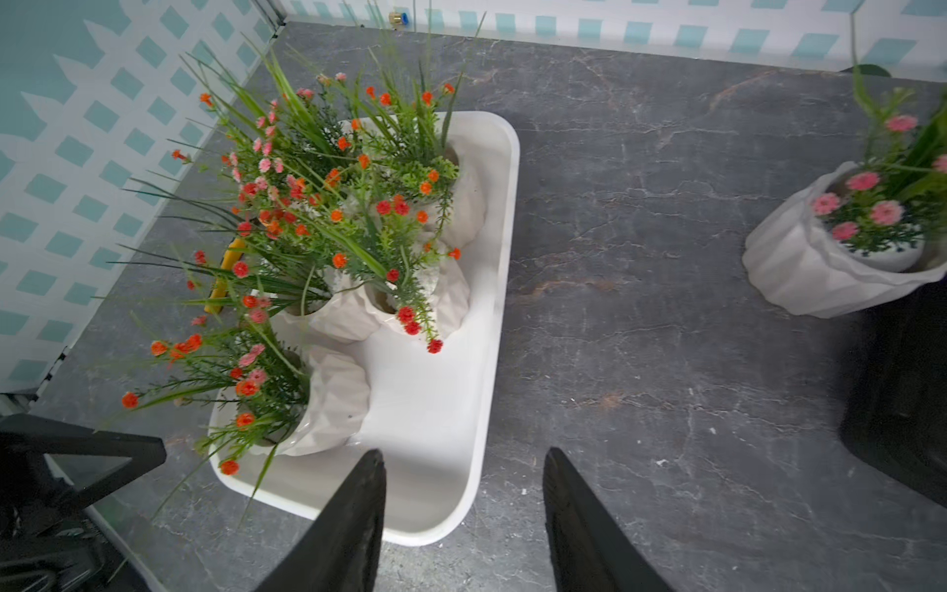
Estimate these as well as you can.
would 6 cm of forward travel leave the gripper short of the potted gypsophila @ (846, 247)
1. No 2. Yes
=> 2
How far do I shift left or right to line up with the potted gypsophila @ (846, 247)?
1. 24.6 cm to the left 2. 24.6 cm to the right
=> 2
